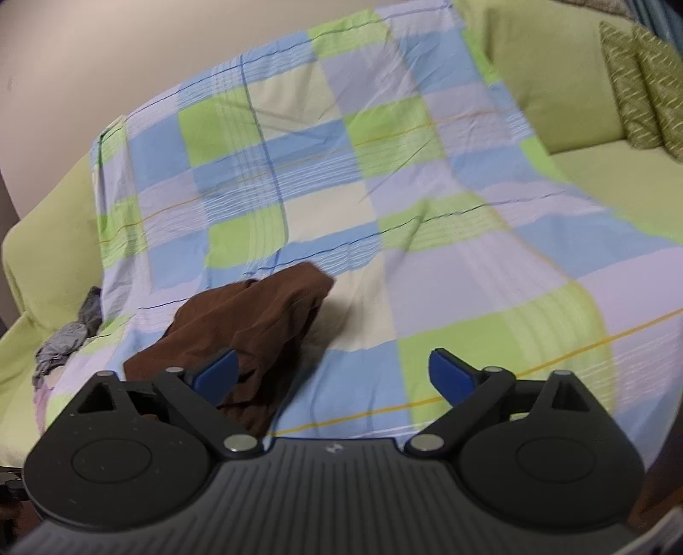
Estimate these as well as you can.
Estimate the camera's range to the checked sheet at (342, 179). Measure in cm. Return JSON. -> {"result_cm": 59.8}
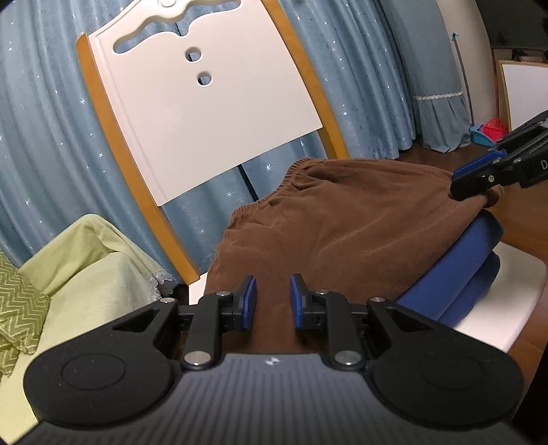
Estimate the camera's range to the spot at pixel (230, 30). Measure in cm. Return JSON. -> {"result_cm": 33.3}
